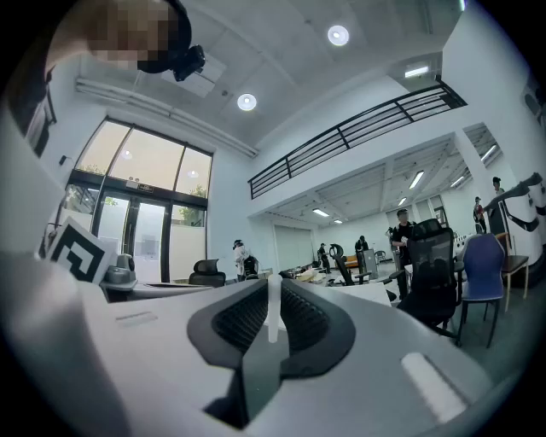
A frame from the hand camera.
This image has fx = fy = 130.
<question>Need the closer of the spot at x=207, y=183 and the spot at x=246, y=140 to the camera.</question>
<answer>The spot at x=207, y=183.</answer>
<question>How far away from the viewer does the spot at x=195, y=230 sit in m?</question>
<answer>2.96 m.</answer>
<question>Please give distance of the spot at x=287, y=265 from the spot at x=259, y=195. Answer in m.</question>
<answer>2.90 m.</answer>
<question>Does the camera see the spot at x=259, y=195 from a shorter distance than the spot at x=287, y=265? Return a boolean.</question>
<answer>True</answer>
